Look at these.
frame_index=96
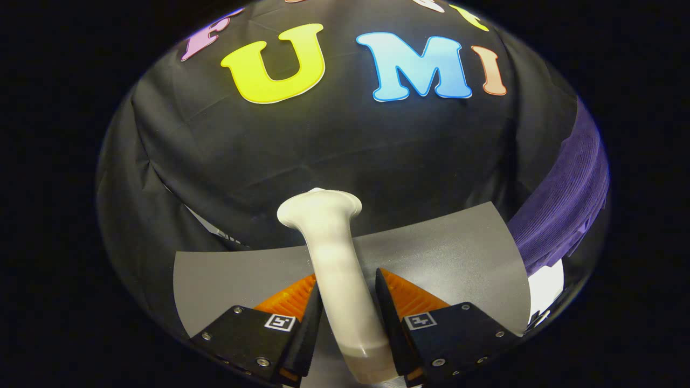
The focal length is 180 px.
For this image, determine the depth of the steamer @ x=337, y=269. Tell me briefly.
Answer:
Roughly 12.5 cm from the viewpoint.
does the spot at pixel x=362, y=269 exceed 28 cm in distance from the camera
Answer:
Nope.
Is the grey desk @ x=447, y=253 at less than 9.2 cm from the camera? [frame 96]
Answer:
Nope.
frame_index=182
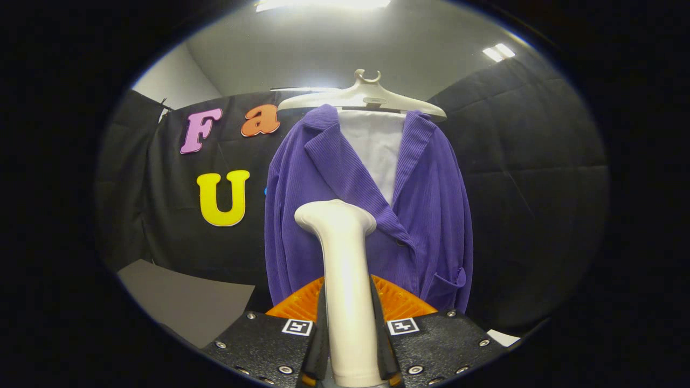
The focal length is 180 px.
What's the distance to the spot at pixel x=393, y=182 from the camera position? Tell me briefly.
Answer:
Approximately 29.7 cm.
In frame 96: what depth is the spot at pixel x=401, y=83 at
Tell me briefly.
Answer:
41.1 cm from the camera.
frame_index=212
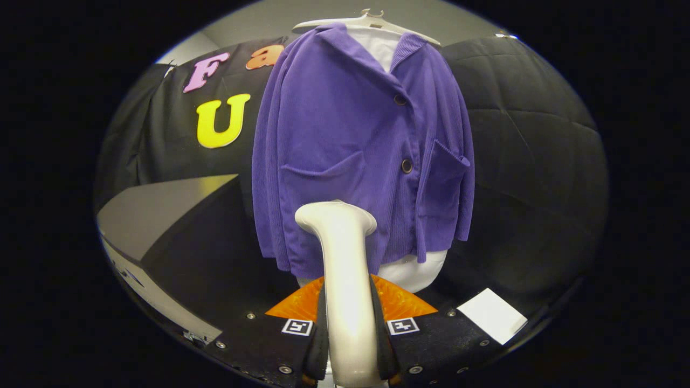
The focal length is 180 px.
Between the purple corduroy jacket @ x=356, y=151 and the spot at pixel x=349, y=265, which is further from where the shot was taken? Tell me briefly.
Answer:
The purple corduroy jacket @ x=356, y=151, by depth.
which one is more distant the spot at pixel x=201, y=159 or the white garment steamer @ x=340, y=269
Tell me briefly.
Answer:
the spot at pixel x=201, y=159
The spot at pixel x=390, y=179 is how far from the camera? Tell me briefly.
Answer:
26.7 cm.
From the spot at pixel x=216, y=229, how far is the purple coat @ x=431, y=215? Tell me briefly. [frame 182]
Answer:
94.1 cm
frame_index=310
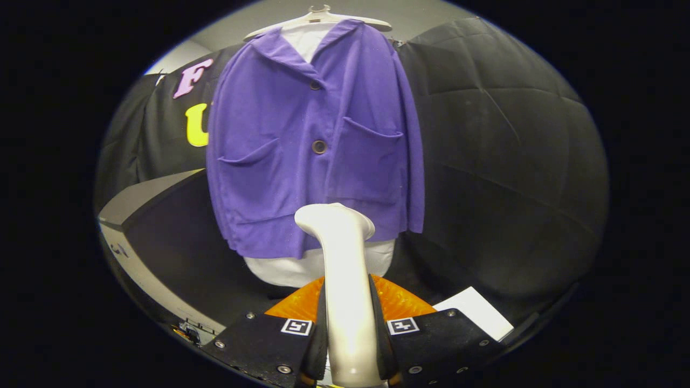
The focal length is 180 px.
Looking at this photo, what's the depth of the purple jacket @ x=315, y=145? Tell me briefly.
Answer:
Depth: 25.0 cm.
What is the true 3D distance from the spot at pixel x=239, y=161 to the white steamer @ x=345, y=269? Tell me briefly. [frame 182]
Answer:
Roughly 92.1 cm in a straight line.
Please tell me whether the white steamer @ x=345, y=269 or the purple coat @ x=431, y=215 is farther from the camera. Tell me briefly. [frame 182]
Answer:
I'd go with the purple coat.
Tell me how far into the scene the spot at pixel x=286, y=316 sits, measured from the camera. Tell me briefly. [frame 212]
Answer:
Roughly 7.3 cm.
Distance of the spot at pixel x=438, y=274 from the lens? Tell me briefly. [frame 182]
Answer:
Around 28.1 cm.
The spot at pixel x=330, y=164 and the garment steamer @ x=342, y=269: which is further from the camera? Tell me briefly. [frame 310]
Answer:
That's the spot at pixel x=330, y=164.
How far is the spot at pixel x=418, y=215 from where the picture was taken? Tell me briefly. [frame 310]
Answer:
It's about 32.1 cm away.
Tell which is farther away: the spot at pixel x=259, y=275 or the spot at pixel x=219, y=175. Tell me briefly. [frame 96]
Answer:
I'd go with the spot at pixel x=219, y=175.
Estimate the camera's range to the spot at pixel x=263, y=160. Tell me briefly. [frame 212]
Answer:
27.9 cm.
